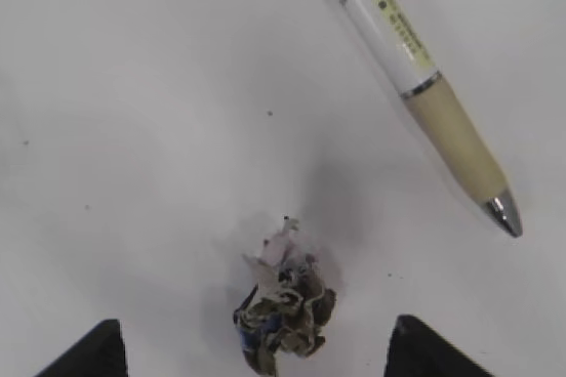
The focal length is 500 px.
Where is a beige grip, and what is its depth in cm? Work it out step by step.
Position in the image: (437, 110)
Endpoints: (425, 90), (493, 197)
Size in the image = √((493 - 425)² + (197 - 90)²) = 127 px
Real size ≈ 3.6 cm
Depth = focal length · real size / size in the image = 500 · 3.6 / 127 = 14.2 cm
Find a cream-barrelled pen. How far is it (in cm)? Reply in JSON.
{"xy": [380, 21], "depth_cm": 13.2}
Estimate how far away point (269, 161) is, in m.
0.15
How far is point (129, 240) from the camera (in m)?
0.16
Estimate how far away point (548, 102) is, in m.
0.14
